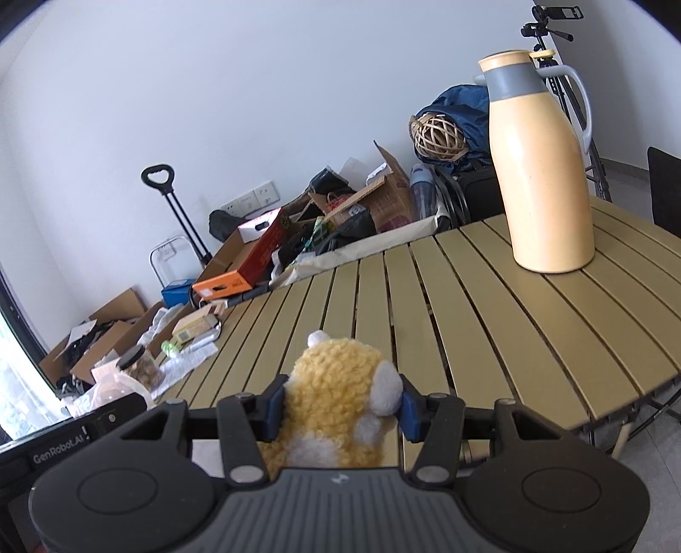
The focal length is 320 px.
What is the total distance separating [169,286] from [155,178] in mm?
521

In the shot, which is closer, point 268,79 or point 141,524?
point 141,524

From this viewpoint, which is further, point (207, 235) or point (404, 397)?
point (207, 235)

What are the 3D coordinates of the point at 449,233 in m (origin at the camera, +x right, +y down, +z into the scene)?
(0.237, -0.161, 0.656)

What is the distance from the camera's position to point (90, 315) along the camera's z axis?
5.236 ft

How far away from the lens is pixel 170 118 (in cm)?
106.1

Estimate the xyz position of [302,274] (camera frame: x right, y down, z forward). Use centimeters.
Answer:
(-10.0, -8.3, 80.5)

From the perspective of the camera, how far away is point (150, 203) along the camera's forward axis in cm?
126.1

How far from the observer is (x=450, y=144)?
0.923 metres

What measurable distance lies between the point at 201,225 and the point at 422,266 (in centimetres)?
112.4

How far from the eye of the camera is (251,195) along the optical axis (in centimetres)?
124.1

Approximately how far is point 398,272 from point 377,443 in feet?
1.671

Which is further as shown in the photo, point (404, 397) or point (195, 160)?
point (195, 160)

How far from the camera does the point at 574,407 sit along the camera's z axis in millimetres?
218

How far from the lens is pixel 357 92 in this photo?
3.285 ft

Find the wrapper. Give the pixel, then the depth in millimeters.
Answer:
(115, 389), 184 millimeters

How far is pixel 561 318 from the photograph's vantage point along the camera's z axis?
313mm

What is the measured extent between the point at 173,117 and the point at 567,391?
5.107 feet
